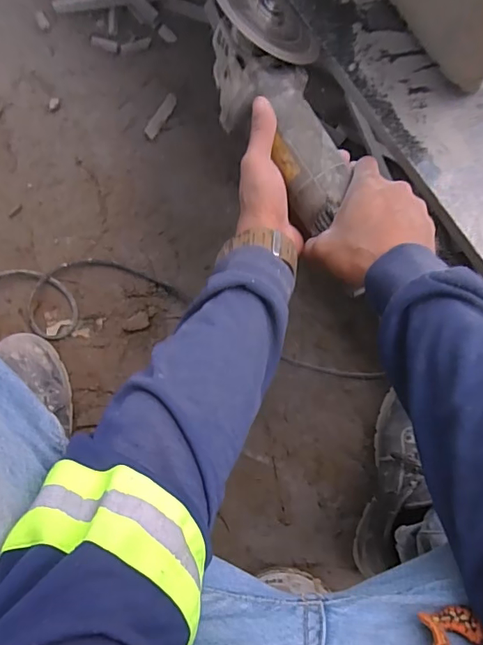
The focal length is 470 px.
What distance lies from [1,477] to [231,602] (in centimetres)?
16.2

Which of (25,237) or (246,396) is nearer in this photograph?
(246,396)

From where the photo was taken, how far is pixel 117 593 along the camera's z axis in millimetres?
194

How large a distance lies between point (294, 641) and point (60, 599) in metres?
0.150

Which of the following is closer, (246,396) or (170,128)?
(246,396)

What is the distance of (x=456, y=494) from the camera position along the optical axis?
0.893 ft

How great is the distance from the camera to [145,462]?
0.896ft

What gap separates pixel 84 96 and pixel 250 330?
1.779 ft

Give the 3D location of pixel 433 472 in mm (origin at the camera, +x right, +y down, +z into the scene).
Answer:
(121, 96, 291)

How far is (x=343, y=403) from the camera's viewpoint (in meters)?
0.668

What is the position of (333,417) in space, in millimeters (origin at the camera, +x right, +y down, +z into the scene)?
(131, 138, 665)

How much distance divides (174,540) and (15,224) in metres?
0.598

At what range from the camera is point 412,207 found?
1.254 ft

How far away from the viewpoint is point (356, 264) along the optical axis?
0.369m

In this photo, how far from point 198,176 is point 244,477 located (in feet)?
1.419

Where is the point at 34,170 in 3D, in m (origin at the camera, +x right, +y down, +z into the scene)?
(-0.297, -0.212, 0.698)

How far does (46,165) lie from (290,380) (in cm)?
46.5

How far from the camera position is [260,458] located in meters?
0.644

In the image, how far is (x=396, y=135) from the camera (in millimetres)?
446

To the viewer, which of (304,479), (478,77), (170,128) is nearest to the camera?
(478,77)

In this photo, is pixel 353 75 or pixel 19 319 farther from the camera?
pixel 19 319

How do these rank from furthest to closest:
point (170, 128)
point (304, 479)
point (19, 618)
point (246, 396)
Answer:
point (170, 128)
point (304, 479)
point (246, 396)
point (19, 618)

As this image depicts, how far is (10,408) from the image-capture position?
266 mm
